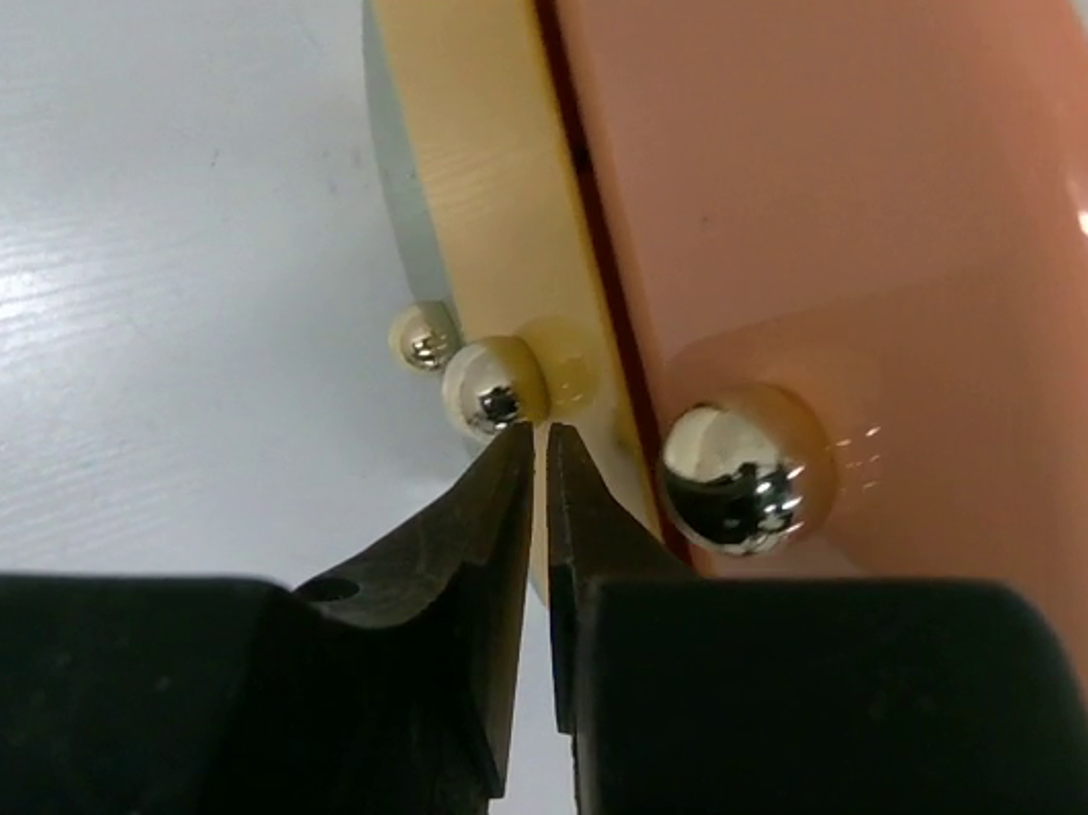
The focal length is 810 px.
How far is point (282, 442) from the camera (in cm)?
28.6
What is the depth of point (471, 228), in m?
0.178
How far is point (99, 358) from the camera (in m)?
0.259
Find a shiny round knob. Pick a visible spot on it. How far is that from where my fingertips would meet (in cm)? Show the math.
Where the fingertips would meet: at (538, 444), depth ~ 14.9 cm
Shiny round knob: at (746, 475), depth ~ 10.6 cm
Forward = object depth - fingertip depth = 10.6 - 14.9 = -4.3 cm
Right of the fingertips ~ 2.9 cm
Down from the fingertips ~ -0.1 cm
Straight-line distance = sqrt(forward**2 + right**2 + down**2) = sqrt((-4.3)**2 + 2.9**2 + (-0.1)**2) = 5.2 cm
